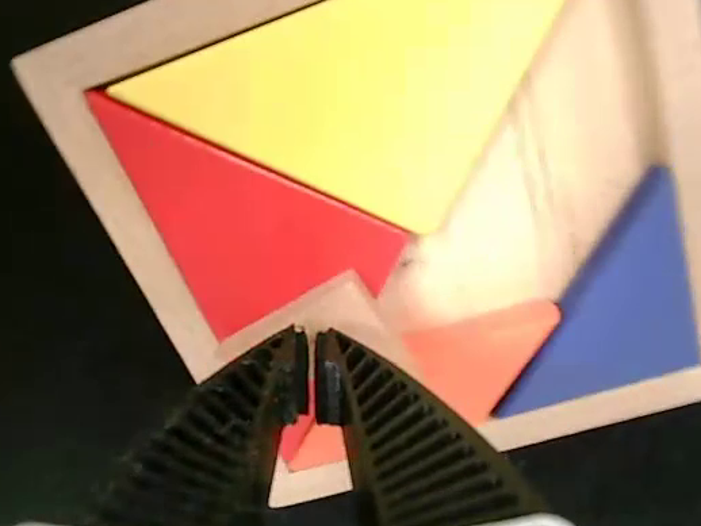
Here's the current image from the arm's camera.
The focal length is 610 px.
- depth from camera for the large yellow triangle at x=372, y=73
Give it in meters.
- 0.114 m
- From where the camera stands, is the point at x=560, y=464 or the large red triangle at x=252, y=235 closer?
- The large red triangle at x=252, y=235
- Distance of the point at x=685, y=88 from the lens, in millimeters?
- 122 mm
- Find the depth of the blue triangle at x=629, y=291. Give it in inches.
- 5.3 in
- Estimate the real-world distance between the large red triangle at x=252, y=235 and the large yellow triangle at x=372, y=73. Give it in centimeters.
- 4.0 cm
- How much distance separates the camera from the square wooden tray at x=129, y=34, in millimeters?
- 110 mm
